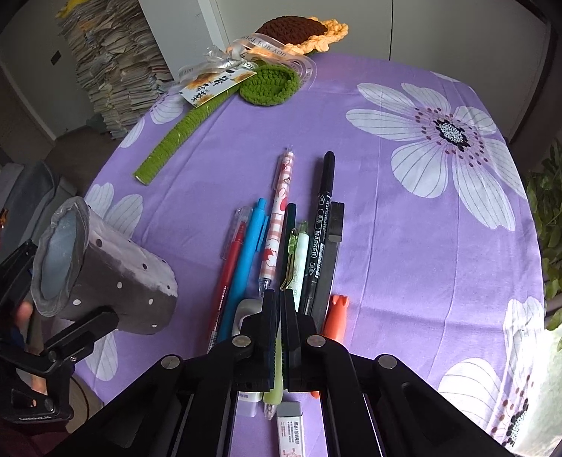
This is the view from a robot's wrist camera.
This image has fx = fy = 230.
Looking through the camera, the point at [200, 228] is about 18.8 centimetres away.
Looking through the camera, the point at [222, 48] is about 58.6 centimetres away.
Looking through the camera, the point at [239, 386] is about 6.4 centimetres away.
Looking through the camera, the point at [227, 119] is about 25.9 centimetres away.
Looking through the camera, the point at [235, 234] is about 17.4 centimetres away.
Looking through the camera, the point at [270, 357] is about 7.1 centimetres away.
